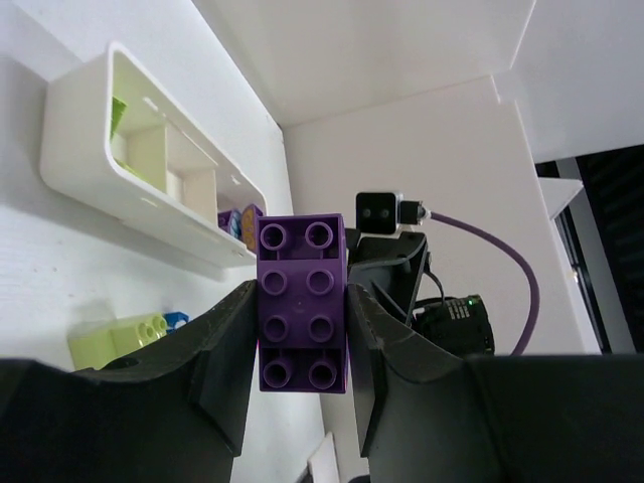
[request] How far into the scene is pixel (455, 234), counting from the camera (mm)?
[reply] Approx. 847mm.
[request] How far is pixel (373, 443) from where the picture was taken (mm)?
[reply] Approx. 86mm.
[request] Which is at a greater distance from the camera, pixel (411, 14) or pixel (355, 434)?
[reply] Pixel (355, 434).
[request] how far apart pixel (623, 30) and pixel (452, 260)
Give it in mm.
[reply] Approx. 659mm.
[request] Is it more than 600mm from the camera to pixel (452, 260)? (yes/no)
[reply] Yes.
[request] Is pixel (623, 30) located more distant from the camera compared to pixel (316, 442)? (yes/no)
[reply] Yes.
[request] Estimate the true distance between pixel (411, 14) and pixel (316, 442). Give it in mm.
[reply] Approx. 793mm.
